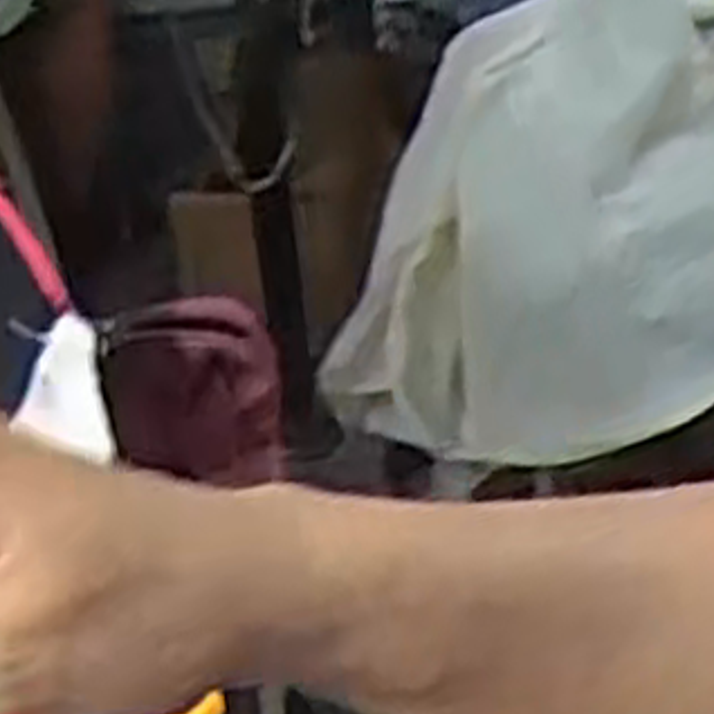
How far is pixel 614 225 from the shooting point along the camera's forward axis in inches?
43.52

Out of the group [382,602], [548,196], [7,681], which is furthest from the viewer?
[548,196]

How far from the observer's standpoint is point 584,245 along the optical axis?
1108mm

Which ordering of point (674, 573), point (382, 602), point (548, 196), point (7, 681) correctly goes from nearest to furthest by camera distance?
point (7, 681) → point (382, 602) → point (674, 573) → point (548, 196)

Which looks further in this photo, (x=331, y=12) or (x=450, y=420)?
(x=331, y=12)

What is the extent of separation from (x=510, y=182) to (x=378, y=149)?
651mm

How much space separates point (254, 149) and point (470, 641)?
1.269 m

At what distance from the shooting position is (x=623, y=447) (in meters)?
1.162

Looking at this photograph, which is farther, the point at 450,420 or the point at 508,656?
the point at 450,420

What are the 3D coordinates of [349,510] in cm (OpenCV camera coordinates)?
(-0.2, 3.5, 38.3)

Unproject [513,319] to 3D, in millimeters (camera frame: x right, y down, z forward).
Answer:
(102, -24, 1118)

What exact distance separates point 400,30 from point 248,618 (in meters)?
1.229

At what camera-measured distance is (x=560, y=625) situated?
14.82 inches

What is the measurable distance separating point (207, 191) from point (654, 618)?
158.3 cm

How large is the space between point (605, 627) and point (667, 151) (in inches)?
30.25

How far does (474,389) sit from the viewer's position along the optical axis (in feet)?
3.714

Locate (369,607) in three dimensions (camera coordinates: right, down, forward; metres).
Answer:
(0.003, 0.053, 0.359)

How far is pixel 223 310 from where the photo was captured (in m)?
0.637

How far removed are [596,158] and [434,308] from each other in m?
0.147

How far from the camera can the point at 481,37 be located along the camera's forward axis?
1.247 m

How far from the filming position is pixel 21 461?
34.1cm

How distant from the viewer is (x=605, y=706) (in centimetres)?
38.5
